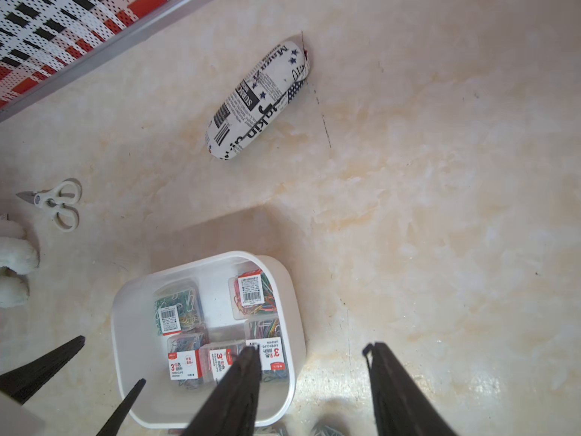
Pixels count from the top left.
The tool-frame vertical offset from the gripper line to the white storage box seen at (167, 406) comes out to 0.255 m down.
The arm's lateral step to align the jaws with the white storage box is 0.187 m to the left.
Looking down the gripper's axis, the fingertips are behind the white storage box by 0.128 m.
